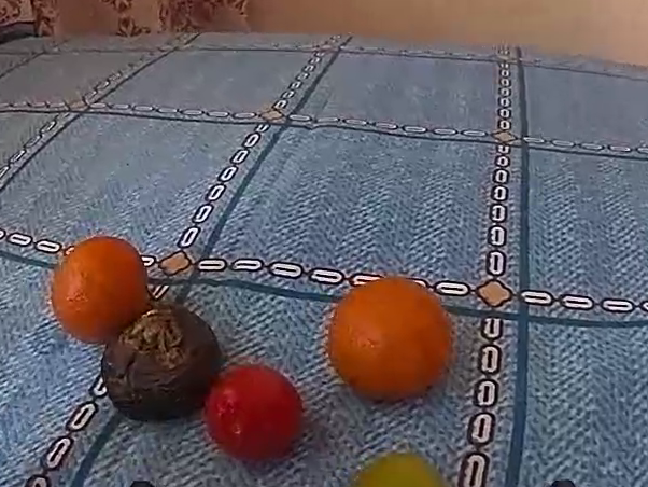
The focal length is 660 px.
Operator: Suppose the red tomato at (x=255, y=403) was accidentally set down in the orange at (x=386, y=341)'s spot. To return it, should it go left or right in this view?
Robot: left
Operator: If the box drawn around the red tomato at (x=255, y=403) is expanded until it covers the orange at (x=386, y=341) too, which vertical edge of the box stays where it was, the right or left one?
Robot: left
